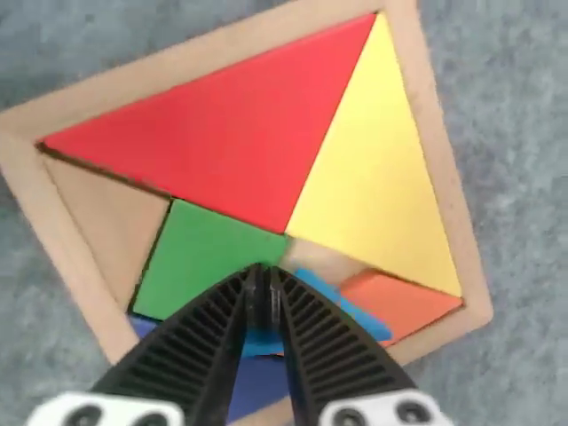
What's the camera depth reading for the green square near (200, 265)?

0.121 m

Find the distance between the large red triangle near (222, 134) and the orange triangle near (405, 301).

0.083 m

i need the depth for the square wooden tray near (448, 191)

0.132 m

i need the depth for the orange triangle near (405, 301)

0.139 m

